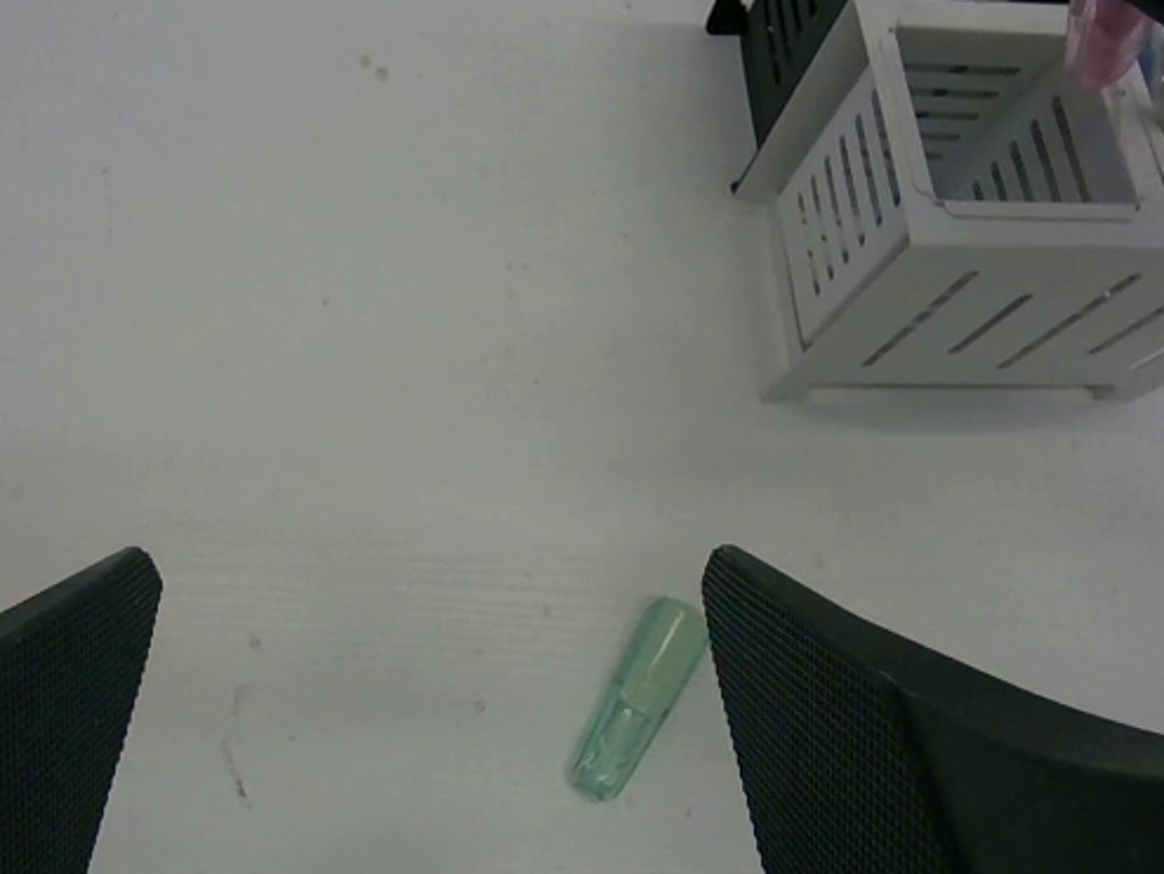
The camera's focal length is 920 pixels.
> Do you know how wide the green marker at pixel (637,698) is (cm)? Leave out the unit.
2.5
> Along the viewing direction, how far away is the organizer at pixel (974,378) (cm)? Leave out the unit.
40.2
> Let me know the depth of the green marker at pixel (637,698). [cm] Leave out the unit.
36.0
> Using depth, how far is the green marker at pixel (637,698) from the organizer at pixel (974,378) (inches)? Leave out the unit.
8.2
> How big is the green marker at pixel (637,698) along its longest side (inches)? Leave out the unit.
3.4
